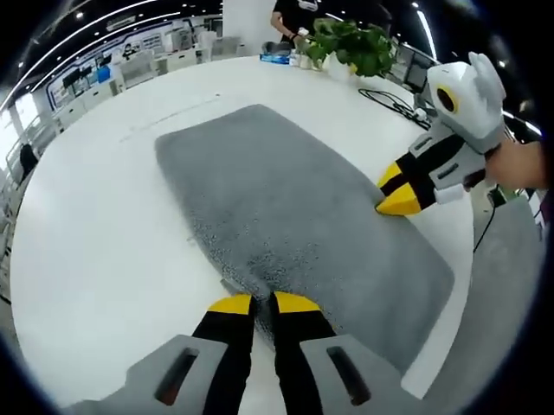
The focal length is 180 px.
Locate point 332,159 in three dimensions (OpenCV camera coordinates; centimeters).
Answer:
(7.5, -6.4, 21.1)

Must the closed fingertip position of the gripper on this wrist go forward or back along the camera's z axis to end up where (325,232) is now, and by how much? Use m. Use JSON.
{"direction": "forward", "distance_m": 0.028}

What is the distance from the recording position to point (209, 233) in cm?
14.3

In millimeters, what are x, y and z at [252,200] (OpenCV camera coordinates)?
(-18, -10, 164)

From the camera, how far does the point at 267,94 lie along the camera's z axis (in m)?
0.358

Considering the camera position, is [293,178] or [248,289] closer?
[248,289]

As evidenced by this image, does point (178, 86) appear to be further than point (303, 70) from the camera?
No

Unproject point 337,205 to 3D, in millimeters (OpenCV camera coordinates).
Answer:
(63, -6, 171)

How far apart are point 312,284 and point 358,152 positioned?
0.711ft

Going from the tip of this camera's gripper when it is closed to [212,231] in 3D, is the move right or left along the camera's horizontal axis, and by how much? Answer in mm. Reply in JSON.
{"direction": "left", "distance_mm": 46}

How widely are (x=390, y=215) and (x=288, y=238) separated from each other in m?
0.123

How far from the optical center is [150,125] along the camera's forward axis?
0.878 feet

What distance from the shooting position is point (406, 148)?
0.291 metres

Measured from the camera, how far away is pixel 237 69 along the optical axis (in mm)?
542

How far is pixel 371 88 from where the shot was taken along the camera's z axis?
0.583m

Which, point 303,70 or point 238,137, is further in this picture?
point 303,70

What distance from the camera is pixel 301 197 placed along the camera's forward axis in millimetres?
172

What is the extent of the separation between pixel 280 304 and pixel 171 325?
9.1 cm

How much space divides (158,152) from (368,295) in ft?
0.941

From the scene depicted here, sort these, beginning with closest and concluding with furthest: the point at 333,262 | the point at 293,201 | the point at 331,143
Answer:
the point at 333,262 → the point at 293,201 → the point at 331,143

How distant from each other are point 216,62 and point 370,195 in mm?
974

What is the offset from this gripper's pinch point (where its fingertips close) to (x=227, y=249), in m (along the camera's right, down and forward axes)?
(-0.032, -0.021, 0.012)

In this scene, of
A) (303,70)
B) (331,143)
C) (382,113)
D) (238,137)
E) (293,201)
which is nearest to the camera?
(293,201)

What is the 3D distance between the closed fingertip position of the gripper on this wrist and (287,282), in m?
0.014

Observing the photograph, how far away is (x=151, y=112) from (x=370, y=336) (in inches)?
20.38

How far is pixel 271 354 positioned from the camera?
10.3 cm

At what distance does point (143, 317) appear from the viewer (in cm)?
10.4
